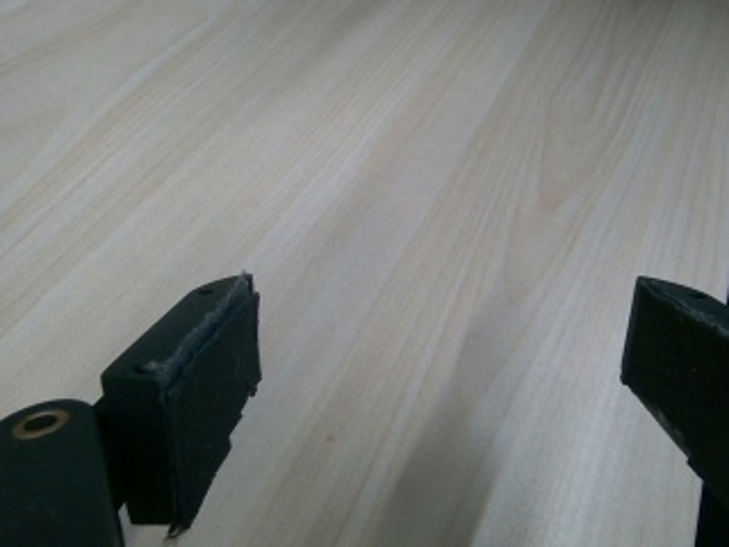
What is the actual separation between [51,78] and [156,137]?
50mm

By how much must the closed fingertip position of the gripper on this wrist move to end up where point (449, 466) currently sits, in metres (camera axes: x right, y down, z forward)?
(0.005, 0.044, 0.018)

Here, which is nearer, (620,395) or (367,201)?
(620,395)

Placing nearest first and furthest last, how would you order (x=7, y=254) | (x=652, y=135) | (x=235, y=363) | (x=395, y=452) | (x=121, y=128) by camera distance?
1. (x=235, y=363)
2. (x=395, y=452)
3. (x=7, y=254)
4. (x=121, y=128)
5. (x=652, y=135)

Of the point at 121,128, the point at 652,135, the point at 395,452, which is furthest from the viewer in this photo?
the point at 652,135

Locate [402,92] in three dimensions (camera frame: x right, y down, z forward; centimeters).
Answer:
(1.5, -7.3, 20.0)

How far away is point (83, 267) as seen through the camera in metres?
0.152

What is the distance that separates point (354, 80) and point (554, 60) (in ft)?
0.308

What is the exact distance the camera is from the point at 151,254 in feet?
0.510

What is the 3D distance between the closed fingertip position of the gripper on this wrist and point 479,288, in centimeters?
4.9

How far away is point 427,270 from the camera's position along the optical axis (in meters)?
0.160

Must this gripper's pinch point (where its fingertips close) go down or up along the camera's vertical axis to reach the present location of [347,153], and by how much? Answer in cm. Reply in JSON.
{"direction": "up", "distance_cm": 5.1}

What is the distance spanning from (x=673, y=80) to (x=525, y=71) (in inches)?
2.87

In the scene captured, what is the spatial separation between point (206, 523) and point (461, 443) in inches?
2.63

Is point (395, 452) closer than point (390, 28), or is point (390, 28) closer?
point (395, 452)

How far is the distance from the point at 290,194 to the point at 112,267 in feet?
0.192

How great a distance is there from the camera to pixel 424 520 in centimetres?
12.3

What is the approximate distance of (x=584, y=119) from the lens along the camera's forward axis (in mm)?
201

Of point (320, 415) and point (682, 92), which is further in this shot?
point (682, 92)

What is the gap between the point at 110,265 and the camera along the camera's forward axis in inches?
6.00

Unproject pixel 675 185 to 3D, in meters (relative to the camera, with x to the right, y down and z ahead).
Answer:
(0.123, -0.035, 0.187)

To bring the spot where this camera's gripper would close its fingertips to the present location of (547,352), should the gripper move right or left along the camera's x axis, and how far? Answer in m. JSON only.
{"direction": "right", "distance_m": 0.039}

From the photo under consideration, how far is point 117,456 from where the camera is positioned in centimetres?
6.7

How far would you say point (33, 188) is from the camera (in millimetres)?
165

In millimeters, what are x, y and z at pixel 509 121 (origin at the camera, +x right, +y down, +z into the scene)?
(59, -61, 196)

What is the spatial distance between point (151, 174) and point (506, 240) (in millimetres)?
122

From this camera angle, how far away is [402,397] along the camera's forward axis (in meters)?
0.138
